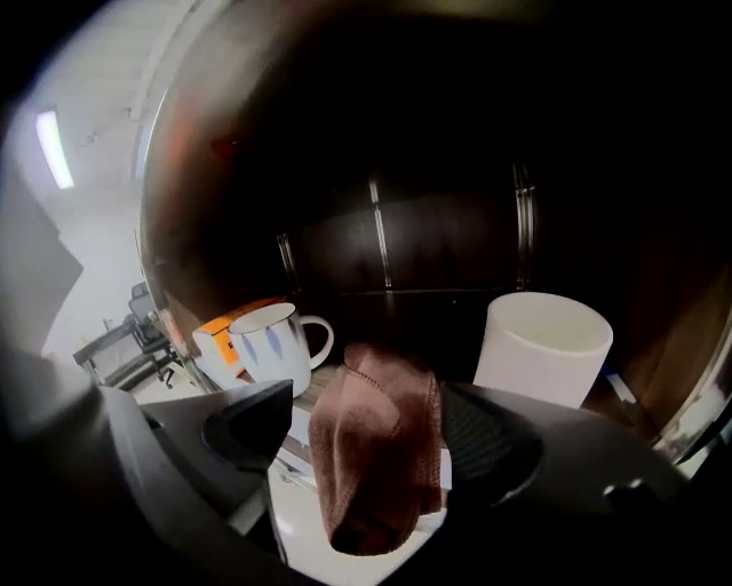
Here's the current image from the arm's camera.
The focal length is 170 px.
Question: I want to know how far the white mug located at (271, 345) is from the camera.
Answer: Depth: 14.9 cm.

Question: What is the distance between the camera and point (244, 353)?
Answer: 14.3 cm or so.

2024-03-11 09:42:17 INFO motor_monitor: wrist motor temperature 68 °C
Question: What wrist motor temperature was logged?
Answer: 68 °C

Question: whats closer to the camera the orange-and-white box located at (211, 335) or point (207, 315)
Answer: The orange-and-white box located at (211, 335), it seems.

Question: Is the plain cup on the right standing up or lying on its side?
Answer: Standing upright

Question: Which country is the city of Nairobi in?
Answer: Kenya

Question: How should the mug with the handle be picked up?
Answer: Grip it gently by the handle or around its body, keeping it upright so it doesn't tip.

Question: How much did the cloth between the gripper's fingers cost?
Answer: I can't tell its price from a photo.

